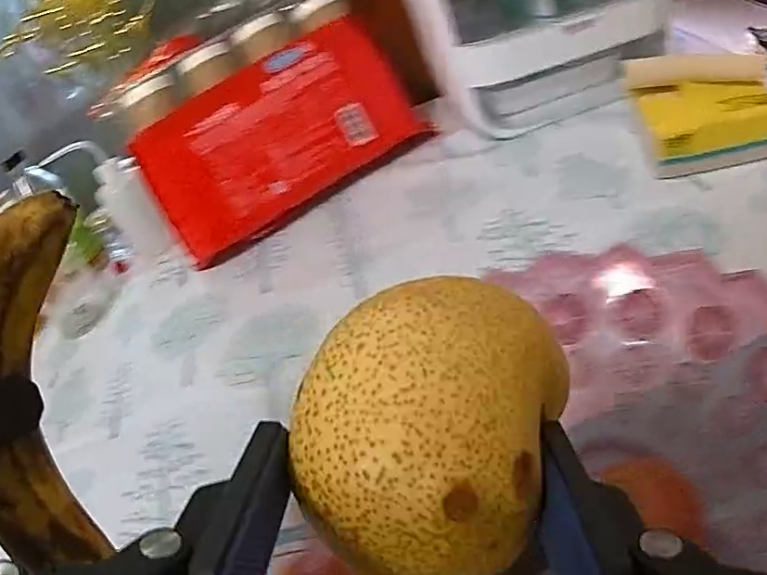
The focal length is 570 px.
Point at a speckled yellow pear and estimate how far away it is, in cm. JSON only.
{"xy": [429, 393], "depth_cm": 10.0}
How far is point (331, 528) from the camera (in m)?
0.10
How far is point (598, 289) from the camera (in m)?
0.32
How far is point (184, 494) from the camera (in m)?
0.37
